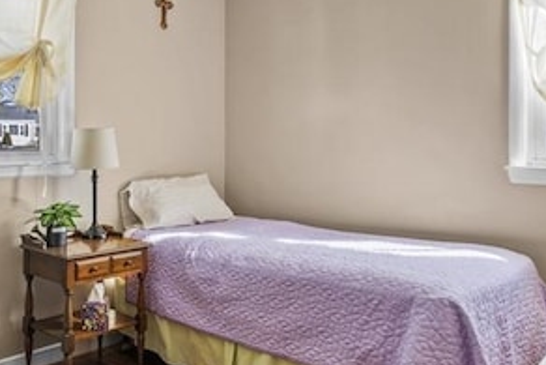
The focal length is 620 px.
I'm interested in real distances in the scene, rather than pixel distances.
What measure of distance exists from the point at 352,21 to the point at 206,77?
1.07m

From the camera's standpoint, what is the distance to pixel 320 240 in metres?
3.30

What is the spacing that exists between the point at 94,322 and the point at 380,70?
6.86 feet

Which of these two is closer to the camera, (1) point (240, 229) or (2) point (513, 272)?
(2) point (513, 272)

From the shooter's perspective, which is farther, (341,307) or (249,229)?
(249,229)

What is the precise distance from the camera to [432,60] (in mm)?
3449

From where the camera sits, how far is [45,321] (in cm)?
319

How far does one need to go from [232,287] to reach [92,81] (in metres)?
1.45

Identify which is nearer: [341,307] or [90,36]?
[341,307]

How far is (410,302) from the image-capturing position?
2.47 m

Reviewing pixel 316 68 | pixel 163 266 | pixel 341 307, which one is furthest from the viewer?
pixel 316 68

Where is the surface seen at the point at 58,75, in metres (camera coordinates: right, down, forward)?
(-1.14, -0.57, 3.19)

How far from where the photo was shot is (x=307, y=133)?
13.0 ft

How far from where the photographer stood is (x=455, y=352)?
7.80ft

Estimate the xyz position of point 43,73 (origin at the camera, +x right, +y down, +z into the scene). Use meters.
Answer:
(-1.20, -0.57, 3.13)

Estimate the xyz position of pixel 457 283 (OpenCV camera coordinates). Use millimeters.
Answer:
(687, 379, 2515)

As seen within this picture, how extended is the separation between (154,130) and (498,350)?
2.30 metres

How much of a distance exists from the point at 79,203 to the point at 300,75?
1.58 m

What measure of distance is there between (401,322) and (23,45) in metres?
2.22

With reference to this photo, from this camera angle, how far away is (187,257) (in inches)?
126

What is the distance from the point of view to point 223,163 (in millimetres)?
4400

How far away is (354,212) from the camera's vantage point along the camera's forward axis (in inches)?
149

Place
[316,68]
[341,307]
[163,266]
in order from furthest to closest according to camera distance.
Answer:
[316,68]
[163,266]
[341,307]
